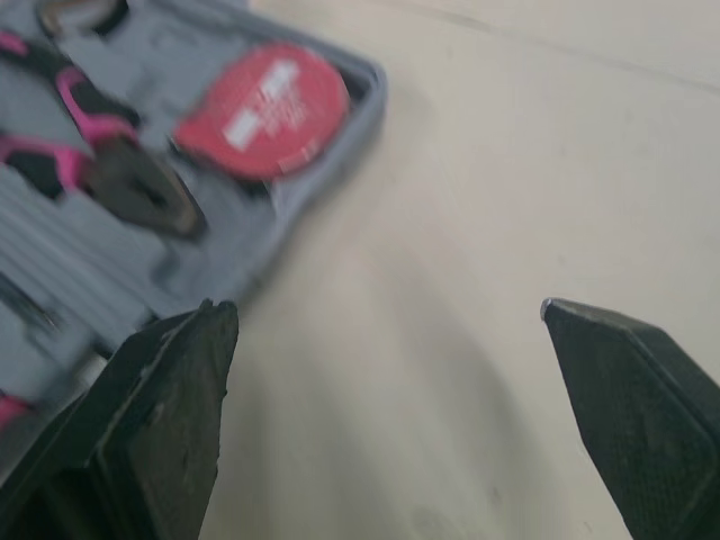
- Is it more than 0.28 meters from the camera to the surface at (306, 171)?
(a) No
(b) Yes
- a
- Guess how far the surface at (73, 153) is from the lens.
(a) 0.169 meters
(b) 0.107 meters
(c) 0.267 meters
(d) 0.421 meters
- a
- For this image, determine the depth of the surface at (398, 160).
(a) 0.362 meters
(b) 0.763 meters
(c) 0.172 meters
(d) 0.082 meters
- c
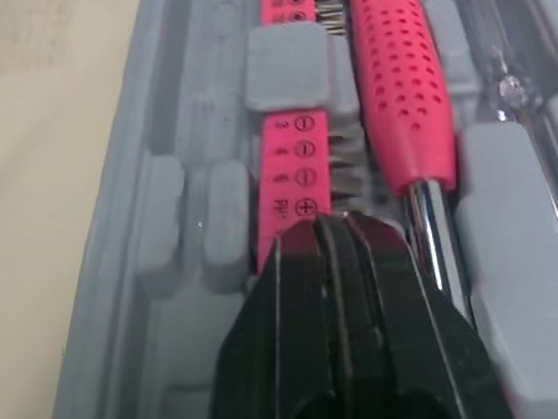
- Is it more than 0.07 meters from the camera to the surface at (1, 195)?
(a) No
(b) Yes
- b
- Guess how far the surface at (406, 100) is from the lens.
(a) 0.116 meters
(b) 0.163 meters
- a
- For this image, determine the depth of the surface at (80, 385).
(a) 0.438 meters
(b) 0.204 meters
(c) 0.044 meters
(d) 0.095 meters
- d
